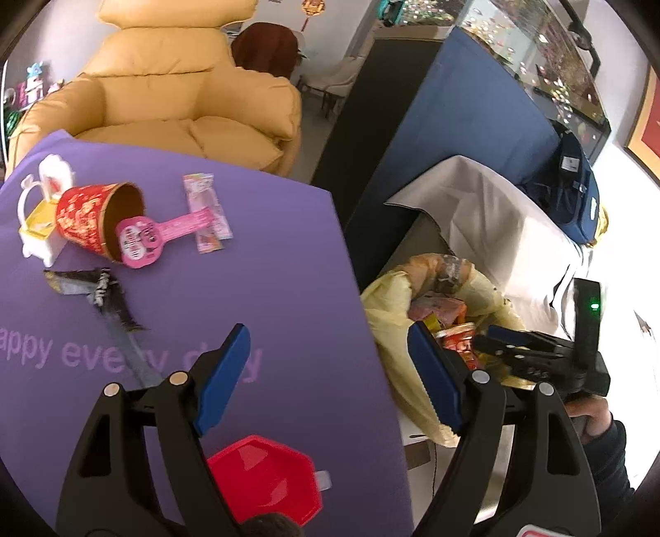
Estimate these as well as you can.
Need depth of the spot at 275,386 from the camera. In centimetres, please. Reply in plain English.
Seen from the camera, the spot at 275,386 lies at a depth of 17.2 cm.

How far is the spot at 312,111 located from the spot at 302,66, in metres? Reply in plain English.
The spot at 312,111 and the spot at 302,66 sit about 0.776 m from each other.

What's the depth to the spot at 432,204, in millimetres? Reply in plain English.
From the lens, the spot at 432,204 is about 557 mm away.

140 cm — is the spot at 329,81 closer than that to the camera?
No.

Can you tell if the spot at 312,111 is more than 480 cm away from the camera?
No.

